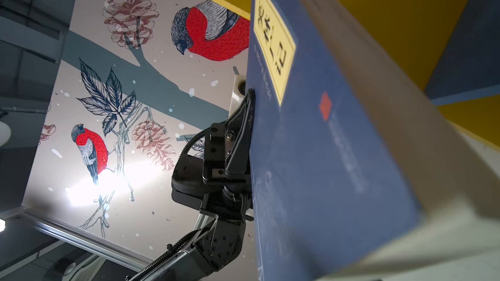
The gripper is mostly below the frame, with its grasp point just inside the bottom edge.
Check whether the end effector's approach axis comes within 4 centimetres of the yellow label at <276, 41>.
No
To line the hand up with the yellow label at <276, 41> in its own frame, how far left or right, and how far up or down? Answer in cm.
To line the gripper up with the yellow label at <276, 41> in its own frame, it should move 0.7 centimetres right and 9.5 centimetres up.
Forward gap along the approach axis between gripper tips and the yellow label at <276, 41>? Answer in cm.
Counting only the direction the gripper points, the yellow label at <276, 41> is ahead of the jaw tips by 5.4 centimetres.
